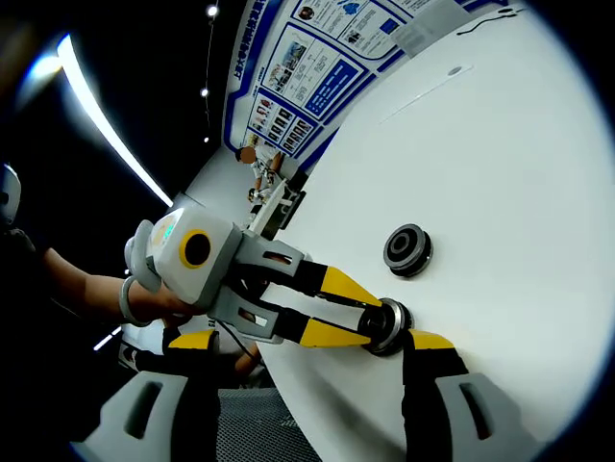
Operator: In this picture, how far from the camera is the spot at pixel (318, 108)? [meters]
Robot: 2.342
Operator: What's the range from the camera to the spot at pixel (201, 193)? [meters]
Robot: 4.219
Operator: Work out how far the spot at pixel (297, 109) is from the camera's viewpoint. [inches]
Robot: 98.3
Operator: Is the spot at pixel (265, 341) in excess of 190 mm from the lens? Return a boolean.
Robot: false
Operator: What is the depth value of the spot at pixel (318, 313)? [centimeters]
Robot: 23.6
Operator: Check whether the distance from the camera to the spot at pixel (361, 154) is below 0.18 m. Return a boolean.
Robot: false
